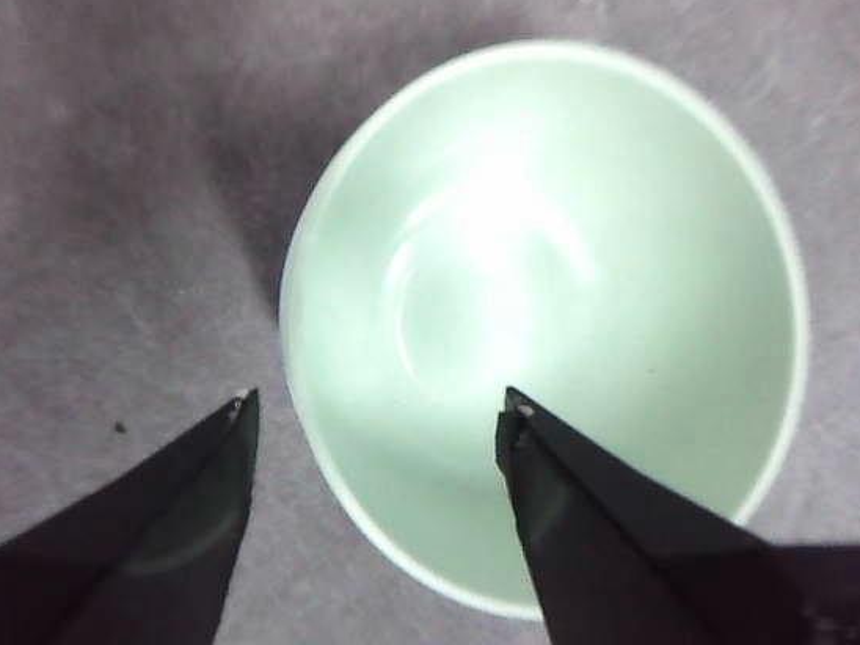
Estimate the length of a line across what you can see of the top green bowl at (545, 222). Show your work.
Physical size ≈ 15.4 cm
Opposite edges: (304, 429), (779, 204)
Size in pixels = √((779 - 304)² + (429 - 204)²) = 526 px
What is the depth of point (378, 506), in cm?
19.4
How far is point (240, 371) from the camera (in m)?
0.24
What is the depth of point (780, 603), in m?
0.06
